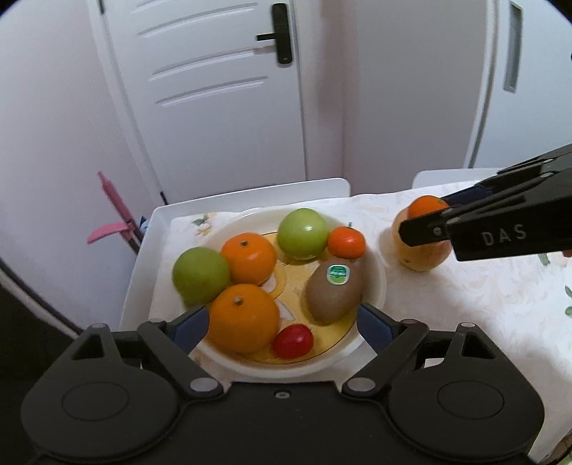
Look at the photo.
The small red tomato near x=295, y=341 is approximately 0.035m in width.
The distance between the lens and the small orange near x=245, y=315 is 0.202m.
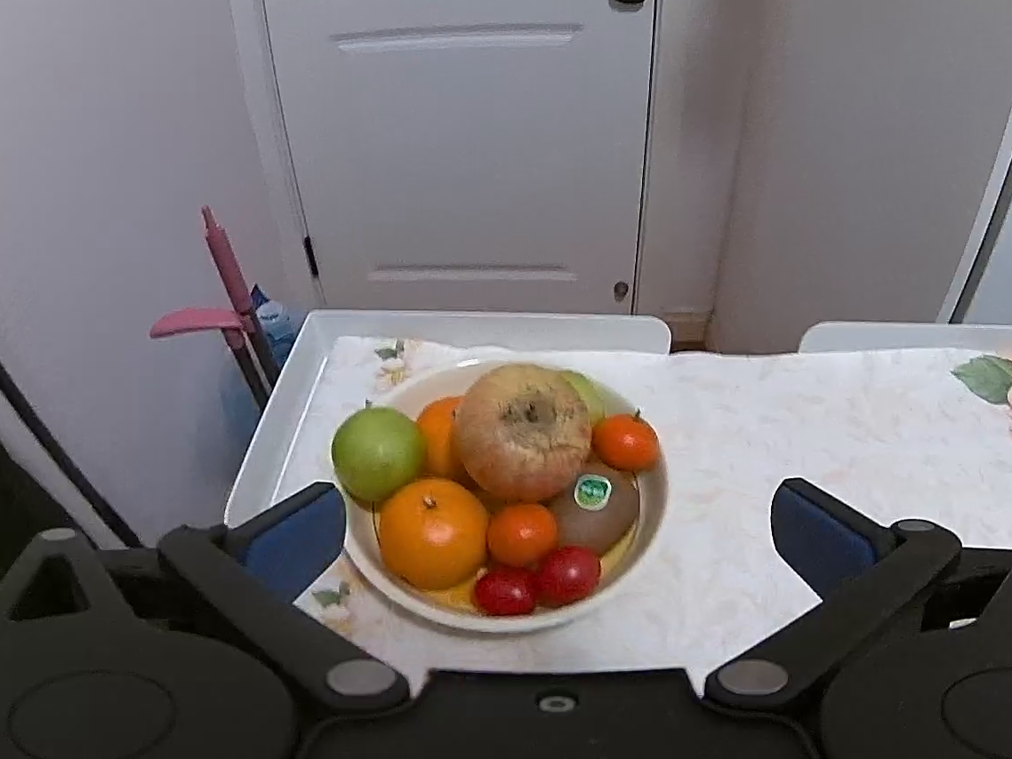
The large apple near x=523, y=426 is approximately 0.070m in width.
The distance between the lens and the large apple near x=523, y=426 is 0.327m.
